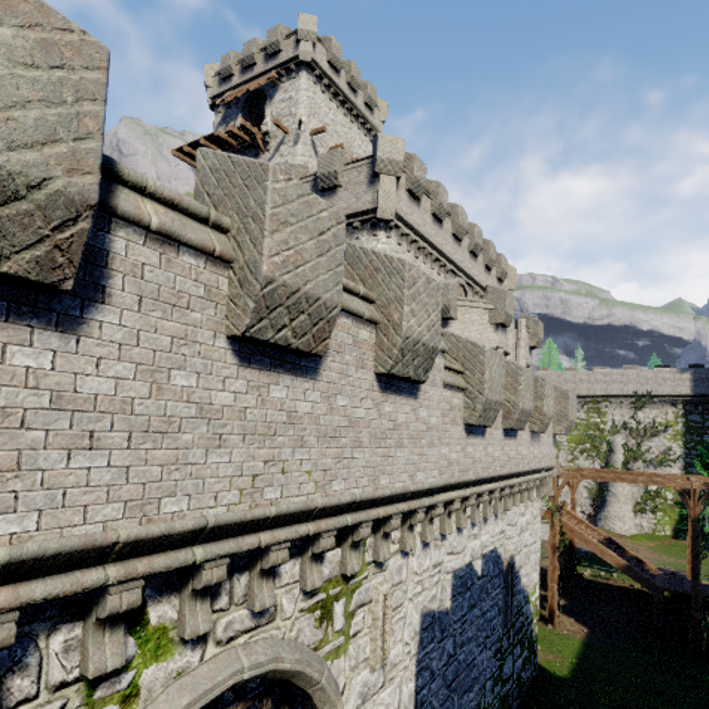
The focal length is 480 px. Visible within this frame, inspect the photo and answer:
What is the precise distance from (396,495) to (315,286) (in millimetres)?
4134

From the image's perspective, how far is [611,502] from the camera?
148 feet

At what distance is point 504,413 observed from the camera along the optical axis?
43.3 ft

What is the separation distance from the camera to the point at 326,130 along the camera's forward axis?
3902 centimetres

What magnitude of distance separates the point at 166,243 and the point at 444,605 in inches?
396

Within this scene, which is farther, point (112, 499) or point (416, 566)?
point (416, 566)

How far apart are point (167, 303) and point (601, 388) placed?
51.7 m

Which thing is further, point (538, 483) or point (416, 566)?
point (538, 483)

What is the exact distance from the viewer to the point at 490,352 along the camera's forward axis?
10.9 metres

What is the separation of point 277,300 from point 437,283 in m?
4.03

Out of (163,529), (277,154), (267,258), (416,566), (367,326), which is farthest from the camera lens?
(277,154)

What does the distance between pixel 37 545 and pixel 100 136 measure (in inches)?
119

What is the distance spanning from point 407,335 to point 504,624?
12.1 meters

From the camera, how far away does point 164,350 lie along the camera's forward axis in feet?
14.9

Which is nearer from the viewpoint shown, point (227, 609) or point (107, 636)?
point (107, 636)

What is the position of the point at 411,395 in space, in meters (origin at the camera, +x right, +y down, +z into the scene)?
(1.06, 0.77, 8.62)

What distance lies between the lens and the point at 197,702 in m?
4.82

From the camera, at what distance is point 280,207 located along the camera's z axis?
521 cm

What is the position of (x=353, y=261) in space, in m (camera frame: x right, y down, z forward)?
(0.00, -1.52, 8.16)

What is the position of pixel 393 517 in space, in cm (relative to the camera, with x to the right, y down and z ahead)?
(70, 288, 811)

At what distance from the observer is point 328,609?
23.3ft

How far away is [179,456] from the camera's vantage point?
4576mm

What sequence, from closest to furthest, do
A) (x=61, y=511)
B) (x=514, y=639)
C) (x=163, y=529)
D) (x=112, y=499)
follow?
(x=61, y=511) → (x=112, y=499) → (x=163, y=529) → (x=514, y=639)
